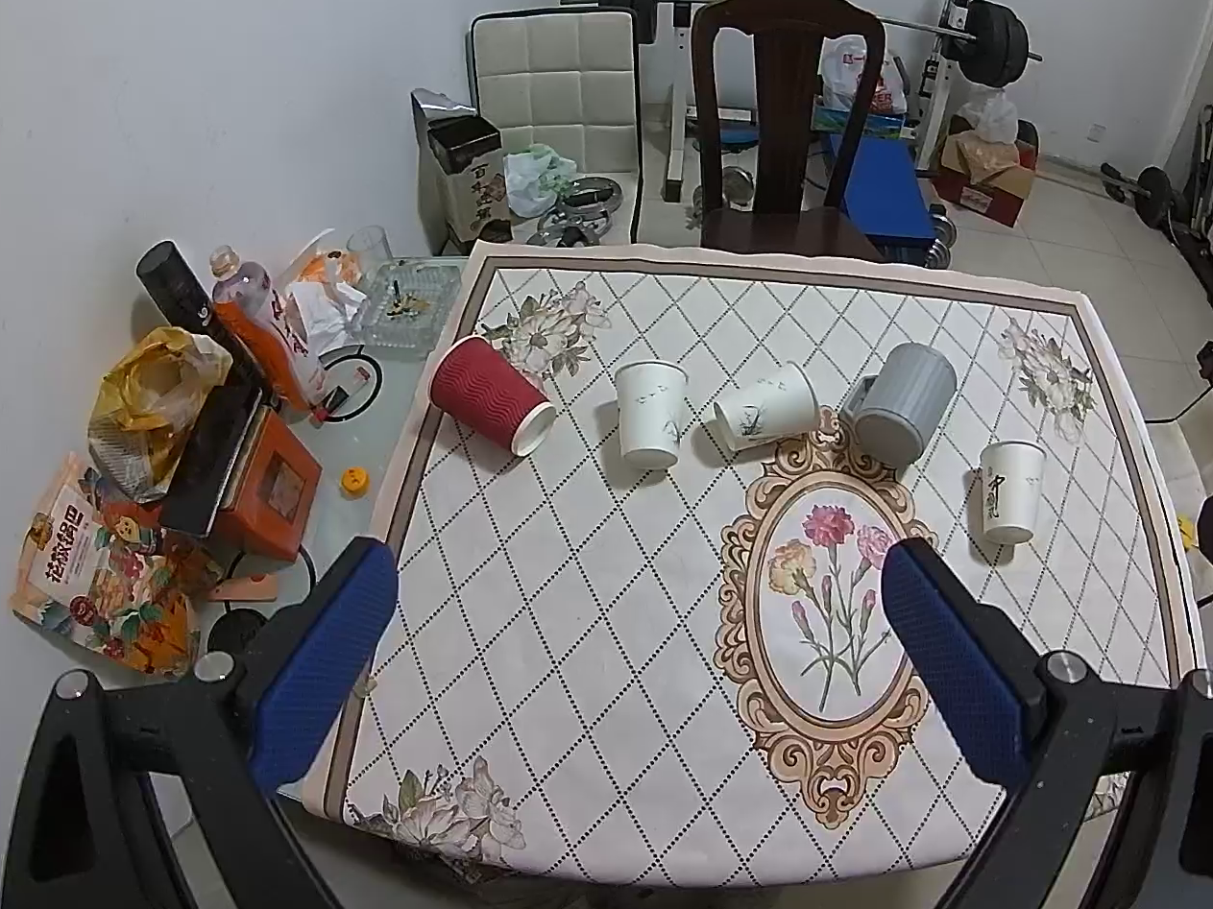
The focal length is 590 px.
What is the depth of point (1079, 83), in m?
1.924
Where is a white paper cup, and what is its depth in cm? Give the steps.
Location: (649, 391)
Opposite edges: (650, 361), (650, 469)
Size in pixels = 469 - 361 = 108 px
Actual size ≈ 10.6 cm
Depth = focal length × actual size / size in pixels = 590 × 10.6 / 108 = 57.9 cm
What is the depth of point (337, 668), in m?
0.084
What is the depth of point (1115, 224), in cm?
211.8
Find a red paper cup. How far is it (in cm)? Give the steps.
Location: (478, 387)
Opposite edges: (473, 427), (513, 367)
Size in pixels = √((513 - 473)² + (427 - 367)²) = 72 px
Actual size ≈ 7.2 cm
Depth = focal length × actual size / size in pixels = 590 × 7.2 / 72 = 59.0 cm
